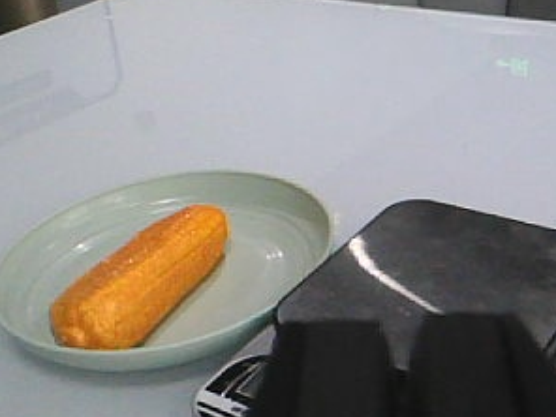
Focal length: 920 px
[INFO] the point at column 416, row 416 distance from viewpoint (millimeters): 100
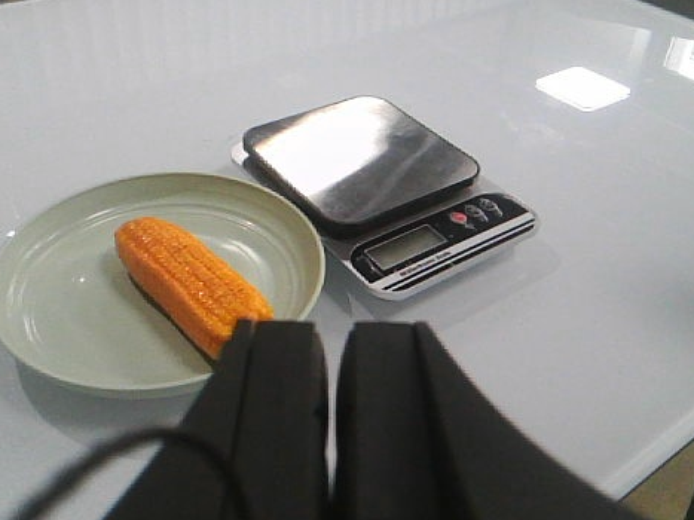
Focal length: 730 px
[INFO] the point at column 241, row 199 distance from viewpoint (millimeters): 510
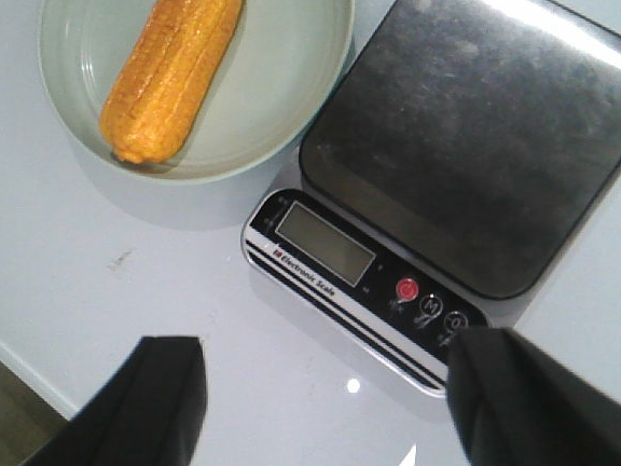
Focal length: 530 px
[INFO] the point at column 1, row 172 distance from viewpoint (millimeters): 363
